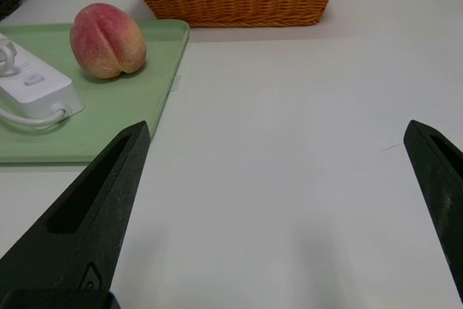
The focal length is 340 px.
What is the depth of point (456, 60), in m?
0.36
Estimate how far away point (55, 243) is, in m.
0.07
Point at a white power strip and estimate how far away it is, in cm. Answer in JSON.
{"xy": [36, 91], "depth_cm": 28.9}
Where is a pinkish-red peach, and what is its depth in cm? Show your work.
Position in the image: (108, 45)
Edges: (97, 3), (115, 75)
Size in pixels = √((115 - 97)² + (75 - 3)²) = 74 px
Real size ≈ 7.0 cm
Depth = focal length × real size / size in pixels = 340 × 7.0 / 74 = 32.2 cm
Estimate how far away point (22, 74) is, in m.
0.32
